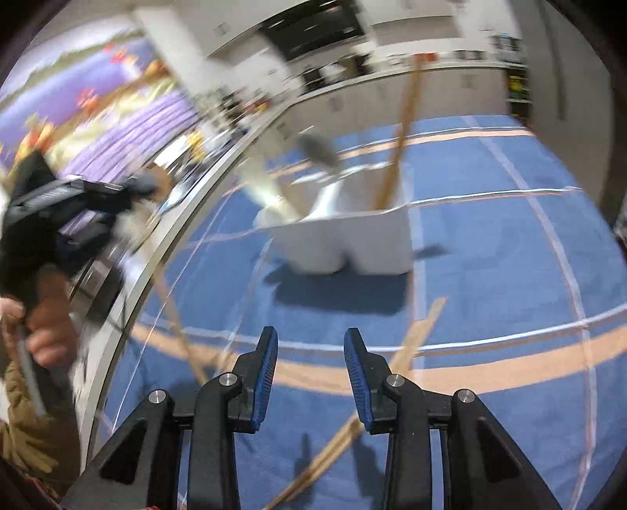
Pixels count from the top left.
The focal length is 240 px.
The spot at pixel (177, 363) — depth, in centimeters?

About 28.9 cm

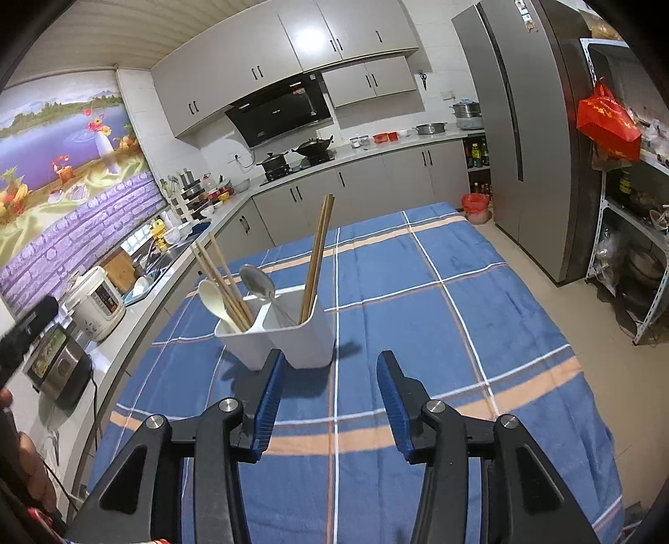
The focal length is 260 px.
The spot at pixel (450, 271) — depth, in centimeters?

About 41.8 cm

